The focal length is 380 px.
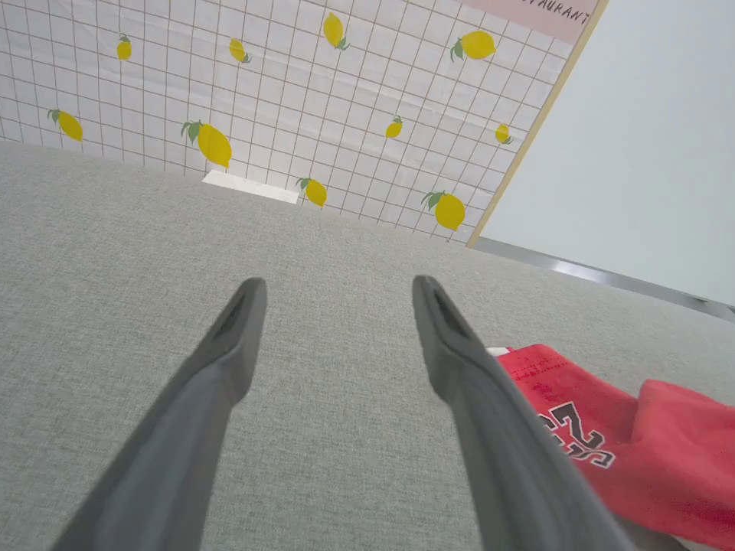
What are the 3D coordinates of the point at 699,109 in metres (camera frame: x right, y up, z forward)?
(0.855, 0.428, 1.003)

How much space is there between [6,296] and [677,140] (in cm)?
140.0

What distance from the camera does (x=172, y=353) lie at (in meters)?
0.198

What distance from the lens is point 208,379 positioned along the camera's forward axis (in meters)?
0.073

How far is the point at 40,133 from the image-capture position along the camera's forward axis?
0.768m

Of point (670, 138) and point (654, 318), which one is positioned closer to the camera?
point (654, 318)

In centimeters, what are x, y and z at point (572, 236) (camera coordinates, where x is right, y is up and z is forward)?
(63.0, 12.5, 121.9)

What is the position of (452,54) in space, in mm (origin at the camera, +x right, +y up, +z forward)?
(167, 437, 737)

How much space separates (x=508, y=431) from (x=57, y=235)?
0.302 meters

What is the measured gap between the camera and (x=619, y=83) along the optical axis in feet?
3.142

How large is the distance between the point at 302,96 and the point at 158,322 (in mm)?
687

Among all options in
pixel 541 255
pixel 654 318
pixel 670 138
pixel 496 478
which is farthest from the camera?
pixel 541 255

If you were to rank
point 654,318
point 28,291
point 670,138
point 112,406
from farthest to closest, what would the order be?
point 670,138
point 654,318
point 28,291
point 112,406

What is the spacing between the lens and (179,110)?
76.2 cm

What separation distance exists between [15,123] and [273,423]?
3.428 feet

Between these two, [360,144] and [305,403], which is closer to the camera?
[305,403]

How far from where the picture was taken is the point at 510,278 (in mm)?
409

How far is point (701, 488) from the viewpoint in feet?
0.629

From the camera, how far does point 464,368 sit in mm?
82

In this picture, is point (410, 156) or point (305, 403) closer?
point (305, 403)

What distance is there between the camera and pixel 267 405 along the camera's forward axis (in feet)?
0.638

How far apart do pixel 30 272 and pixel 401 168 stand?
764mm

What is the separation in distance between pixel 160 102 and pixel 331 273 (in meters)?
0.718
